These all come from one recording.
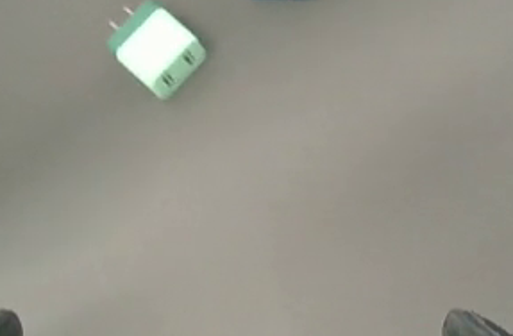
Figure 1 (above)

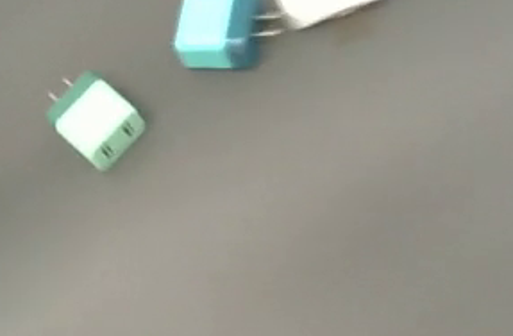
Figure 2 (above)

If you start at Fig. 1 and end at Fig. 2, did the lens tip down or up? up
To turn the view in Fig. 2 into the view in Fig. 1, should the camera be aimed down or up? down
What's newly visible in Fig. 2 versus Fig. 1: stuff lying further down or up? up
